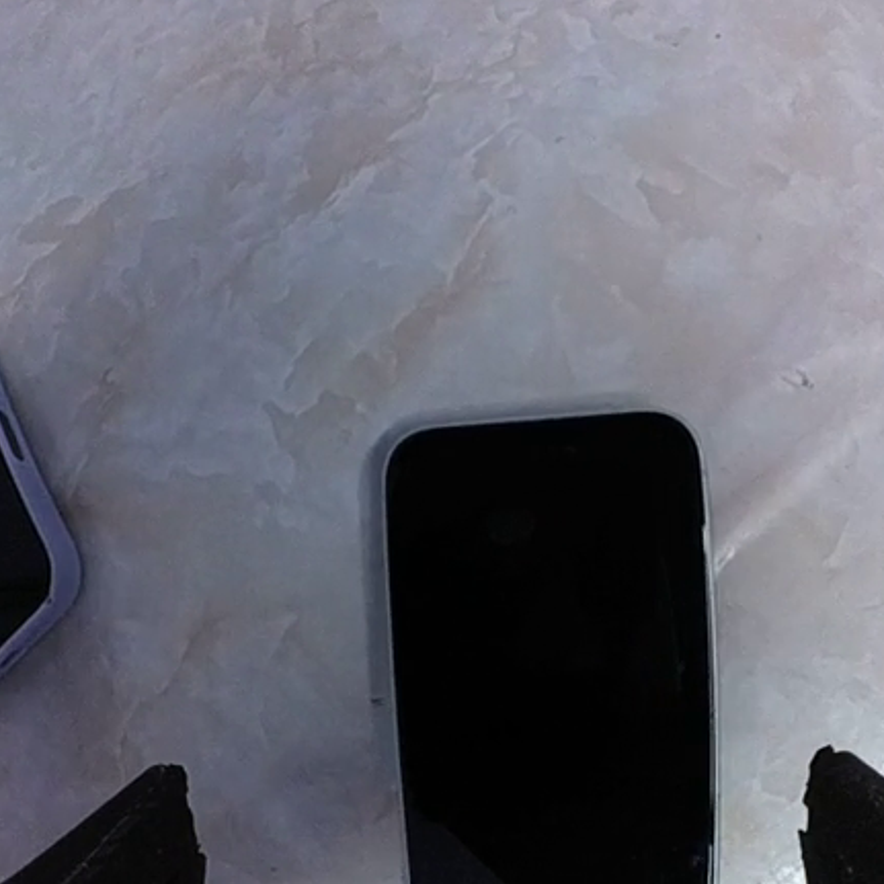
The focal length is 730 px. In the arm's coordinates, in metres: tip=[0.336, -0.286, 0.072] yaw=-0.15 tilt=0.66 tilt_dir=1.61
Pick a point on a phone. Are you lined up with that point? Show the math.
Phone: pixel (550, 657)
Spot straight below the gripper: (535, 733)
Error right in the picture ≈ 0.004 m
Error up in the picture ≈ 0.017 m
Picture right, in the arm's axes = (cos(yaw), sin(yaw)) = (cos(-0.15), sin(-0.15)) = (0.989, -0.149)
Picture up, in the arm's axes = (-sin(yaw), cos(yaw)) = (0.149, 0.989)
Move = error right * picture right + error up * picture up = 0.004 * (0.989, -0.149) + 0.017 * (0.149, 0.989) = (0.006, 0.016) m
Target = tip + move = (0.336, -0.286) + (0.006, 0.016) = (0.342, -0.270) m
Length of the move = sqrt(0.006^2 + 0.016^2) = 0.017 m
Lined up (within 0.02 m)? 0.017 < 0.02, so yes
